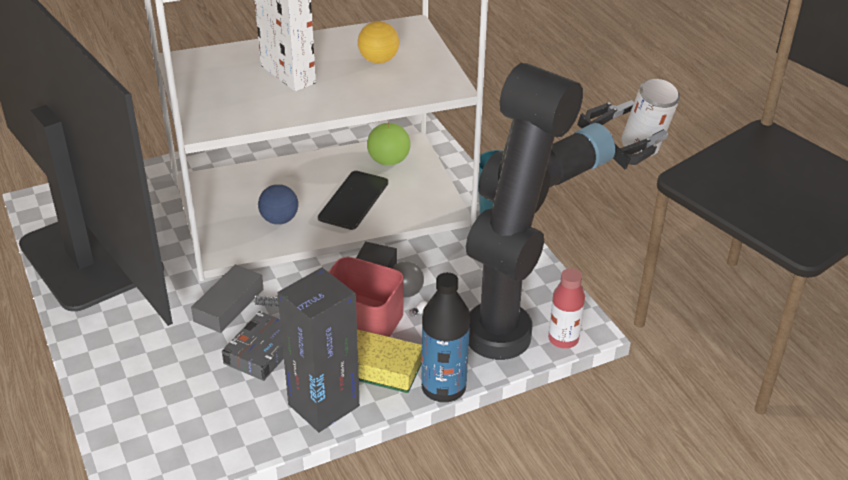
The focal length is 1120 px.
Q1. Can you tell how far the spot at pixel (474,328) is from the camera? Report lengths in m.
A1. 1.65

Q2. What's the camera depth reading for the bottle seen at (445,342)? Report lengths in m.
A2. 1.50

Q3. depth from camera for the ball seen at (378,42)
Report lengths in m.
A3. 1.75

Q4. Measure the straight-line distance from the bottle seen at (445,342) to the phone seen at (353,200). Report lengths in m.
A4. 0.47

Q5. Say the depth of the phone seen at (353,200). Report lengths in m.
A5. 1.90

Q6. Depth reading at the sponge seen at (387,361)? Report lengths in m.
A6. 1.59

